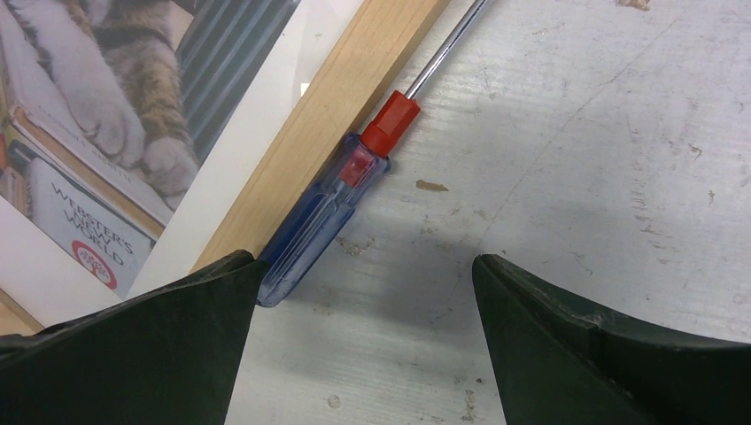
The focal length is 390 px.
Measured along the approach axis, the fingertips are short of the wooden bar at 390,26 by 5.1 centimetres.
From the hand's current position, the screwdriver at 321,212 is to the left.
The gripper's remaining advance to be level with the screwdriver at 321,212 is 1.3 centimetres.
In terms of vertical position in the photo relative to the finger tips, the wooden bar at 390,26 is further up.
